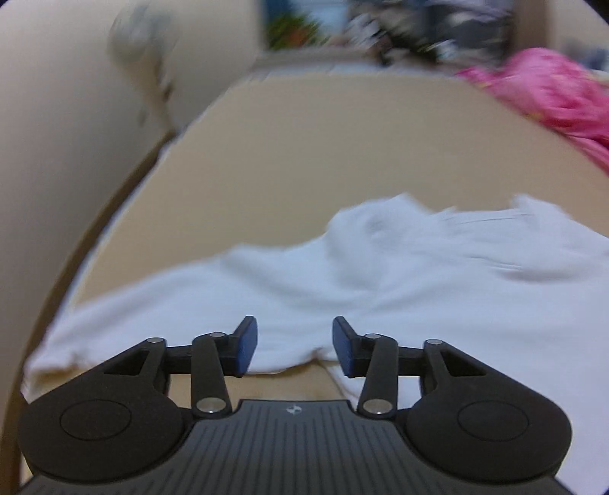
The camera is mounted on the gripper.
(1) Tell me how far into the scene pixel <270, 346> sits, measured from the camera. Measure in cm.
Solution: 25.0 centimeters
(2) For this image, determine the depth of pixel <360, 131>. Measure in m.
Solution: 0.589 meters
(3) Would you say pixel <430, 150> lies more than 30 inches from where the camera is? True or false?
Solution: False
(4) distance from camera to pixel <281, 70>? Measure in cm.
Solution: 160.5 centimeters
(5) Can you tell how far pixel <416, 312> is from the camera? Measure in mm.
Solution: 257 millimeters
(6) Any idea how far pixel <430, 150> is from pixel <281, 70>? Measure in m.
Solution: 1.547 meters
